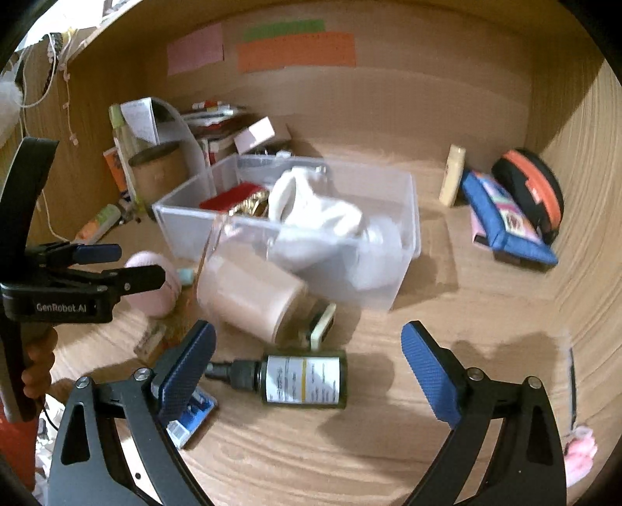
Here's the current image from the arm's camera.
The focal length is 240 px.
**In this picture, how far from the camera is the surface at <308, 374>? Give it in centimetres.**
Roughly 12.4 cm from the viewpoint.

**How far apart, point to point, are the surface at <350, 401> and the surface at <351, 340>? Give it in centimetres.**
I'd say 5.2 cm.

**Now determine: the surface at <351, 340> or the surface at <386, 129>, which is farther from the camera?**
The surface at <386, 129>, by depth.

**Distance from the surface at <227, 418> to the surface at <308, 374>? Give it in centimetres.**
Just about 7.3 cm.

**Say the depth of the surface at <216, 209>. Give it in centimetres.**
26.8 cm from the camera.

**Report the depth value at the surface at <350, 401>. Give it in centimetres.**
I'd estimate 14.4 cm.

